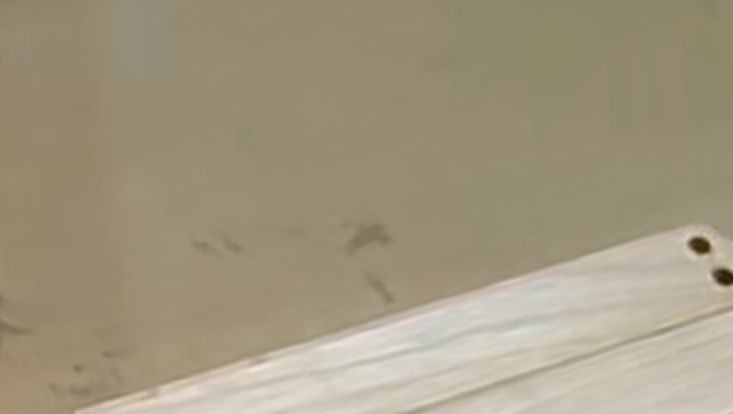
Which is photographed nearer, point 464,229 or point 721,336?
point 721,336

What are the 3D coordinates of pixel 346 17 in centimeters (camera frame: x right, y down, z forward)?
(-1.0, -9.0, 69.6)

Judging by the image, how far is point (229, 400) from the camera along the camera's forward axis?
52.9 cm

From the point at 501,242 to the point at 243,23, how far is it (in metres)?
0.16

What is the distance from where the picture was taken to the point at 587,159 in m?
0.67

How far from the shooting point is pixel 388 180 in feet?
2.09

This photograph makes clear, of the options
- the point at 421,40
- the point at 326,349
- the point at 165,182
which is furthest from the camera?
the point at 421,40

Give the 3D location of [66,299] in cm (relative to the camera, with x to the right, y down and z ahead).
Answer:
(-12.2, 3.8, 58.3)

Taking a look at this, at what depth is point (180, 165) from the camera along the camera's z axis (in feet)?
2.08

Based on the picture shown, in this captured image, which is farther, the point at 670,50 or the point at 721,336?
the point at 670,50

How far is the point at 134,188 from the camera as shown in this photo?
0.62 meters

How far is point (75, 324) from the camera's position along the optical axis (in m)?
0.57

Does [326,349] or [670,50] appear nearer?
[326,349]

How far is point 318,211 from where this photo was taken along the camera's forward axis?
24.42 inches

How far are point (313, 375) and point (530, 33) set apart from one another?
0.25 meters

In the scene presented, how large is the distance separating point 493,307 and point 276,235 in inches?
3.99

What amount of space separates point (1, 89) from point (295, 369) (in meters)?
0.21

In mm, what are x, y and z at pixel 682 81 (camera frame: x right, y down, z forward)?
(152, -60, 706)

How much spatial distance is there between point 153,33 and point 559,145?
0.642 ft

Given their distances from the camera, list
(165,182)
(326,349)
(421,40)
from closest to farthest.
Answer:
(326,349)
(165,182)
(421,40)

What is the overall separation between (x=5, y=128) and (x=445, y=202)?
0.648 ft

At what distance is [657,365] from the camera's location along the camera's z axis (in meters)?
0.55

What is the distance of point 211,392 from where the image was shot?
20.93 inches
